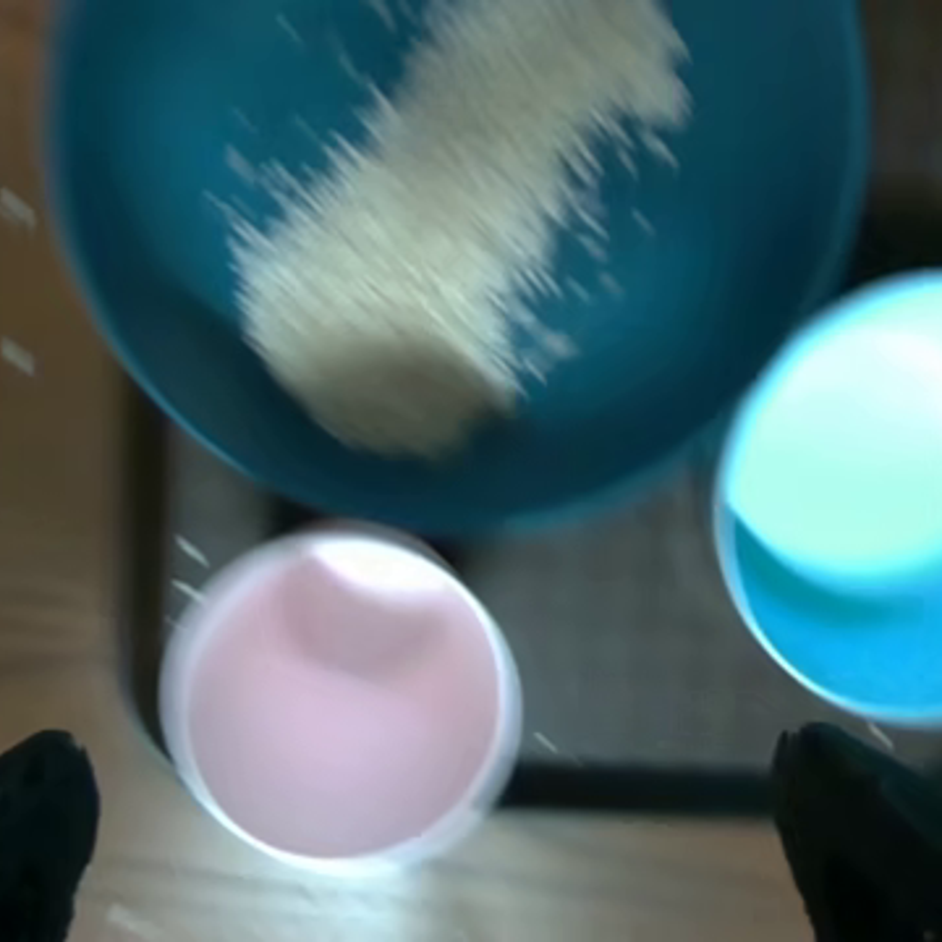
Measured at the fingertips, my distance to the light blue bowl located at column 940, row 642 is 9 in.
Laterally, the pink cup located at column 336, row 684 lies away from the gripper tips by 1 in left.
To be level with the pink cup located at column 336, row 684, the gripper must still advance 5 in.
